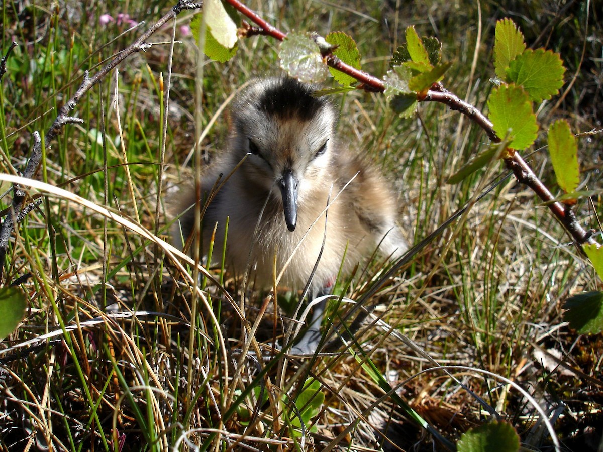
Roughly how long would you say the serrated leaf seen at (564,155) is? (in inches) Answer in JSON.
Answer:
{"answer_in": 0.7}
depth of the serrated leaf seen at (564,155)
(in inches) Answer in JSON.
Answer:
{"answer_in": 6.9}
